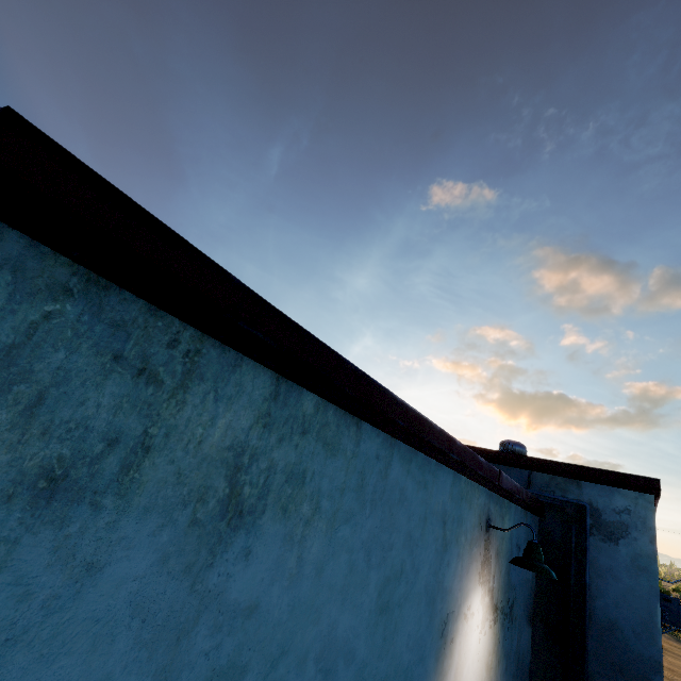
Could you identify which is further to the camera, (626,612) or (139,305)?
(626,612)

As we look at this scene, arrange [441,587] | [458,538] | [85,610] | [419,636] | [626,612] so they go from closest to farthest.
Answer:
[85,610]
[419,636]
[441,587]
[458,538]
[626,612]

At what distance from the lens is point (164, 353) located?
1342mm

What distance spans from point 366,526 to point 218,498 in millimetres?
1213

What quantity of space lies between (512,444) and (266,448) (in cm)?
788

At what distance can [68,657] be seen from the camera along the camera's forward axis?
43.0 inches

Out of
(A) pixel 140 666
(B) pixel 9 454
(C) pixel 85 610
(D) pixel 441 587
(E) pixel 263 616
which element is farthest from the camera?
(D) pixel 441 587

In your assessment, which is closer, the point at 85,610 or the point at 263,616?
the point at 85,610

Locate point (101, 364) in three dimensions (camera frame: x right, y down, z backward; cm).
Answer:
(-83, 8, -118)

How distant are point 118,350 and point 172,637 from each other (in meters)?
1.15

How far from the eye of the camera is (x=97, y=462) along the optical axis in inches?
45.9

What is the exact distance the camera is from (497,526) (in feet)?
14.5

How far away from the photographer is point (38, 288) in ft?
3.49

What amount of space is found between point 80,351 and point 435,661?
3.79 meters

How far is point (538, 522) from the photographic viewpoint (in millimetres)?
6270

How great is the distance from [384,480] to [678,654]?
31.5 meters

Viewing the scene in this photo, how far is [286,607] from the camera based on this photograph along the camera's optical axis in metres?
1.77

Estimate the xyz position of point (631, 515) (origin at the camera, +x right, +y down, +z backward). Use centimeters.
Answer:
(479, 288, -560)

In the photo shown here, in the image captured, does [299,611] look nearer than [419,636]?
Yes

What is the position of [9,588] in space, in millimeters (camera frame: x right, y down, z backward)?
(-968, 725, -994)

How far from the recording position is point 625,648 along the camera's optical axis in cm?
501

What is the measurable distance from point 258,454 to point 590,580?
6.80m

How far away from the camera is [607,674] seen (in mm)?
4996
